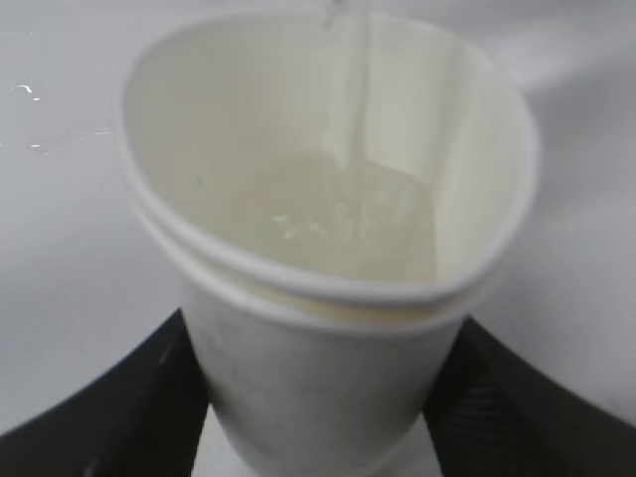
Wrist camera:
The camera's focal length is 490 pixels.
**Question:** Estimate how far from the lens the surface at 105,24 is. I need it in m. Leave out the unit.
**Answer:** 0.26

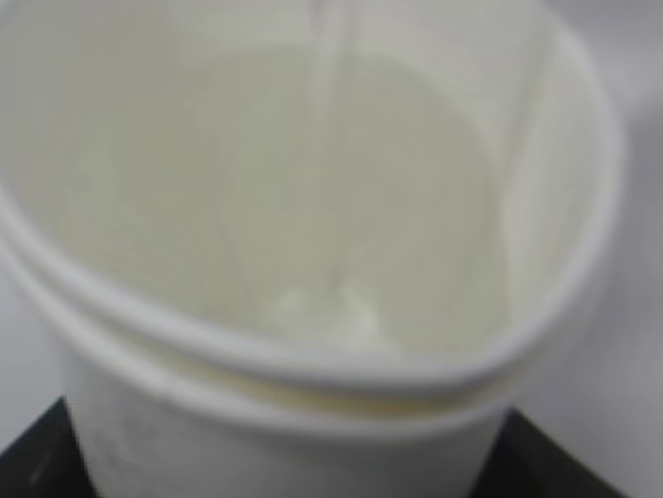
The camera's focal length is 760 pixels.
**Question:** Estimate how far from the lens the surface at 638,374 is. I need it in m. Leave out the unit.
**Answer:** 0.17

